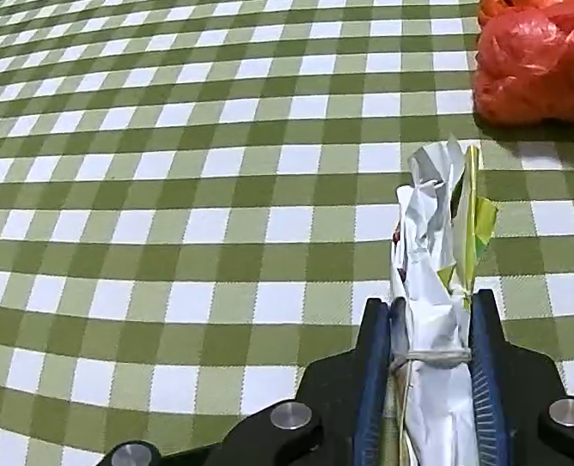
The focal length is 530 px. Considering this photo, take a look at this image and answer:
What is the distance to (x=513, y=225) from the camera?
154 millimetres

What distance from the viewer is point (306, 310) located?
151mm

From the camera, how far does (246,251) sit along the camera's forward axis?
167 millimetres

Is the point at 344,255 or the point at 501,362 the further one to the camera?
the point at 344,255

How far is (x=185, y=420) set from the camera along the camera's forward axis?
0.451 feet

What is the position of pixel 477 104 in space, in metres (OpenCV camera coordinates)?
(0.068, -0.046, 0.178)

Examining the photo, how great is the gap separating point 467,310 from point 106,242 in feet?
0.410

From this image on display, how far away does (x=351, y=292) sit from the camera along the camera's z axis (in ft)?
0.497

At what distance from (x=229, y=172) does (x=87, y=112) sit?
3.48 inches

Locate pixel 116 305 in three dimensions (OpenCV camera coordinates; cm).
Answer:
(-5.6, 2.3, 16.4)

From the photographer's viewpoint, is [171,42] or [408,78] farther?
[171,42]

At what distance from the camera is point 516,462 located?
0.223 feet

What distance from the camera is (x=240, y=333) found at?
5.91 inches

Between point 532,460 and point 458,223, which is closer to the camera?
point 532,460

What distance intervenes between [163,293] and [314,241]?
1.99 inches

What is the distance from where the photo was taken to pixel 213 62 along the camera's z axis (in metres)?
0.233

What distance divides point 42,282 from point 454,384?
142 millimetres

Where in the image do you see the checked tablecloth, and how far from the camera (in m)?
[119,139], 0.212 m
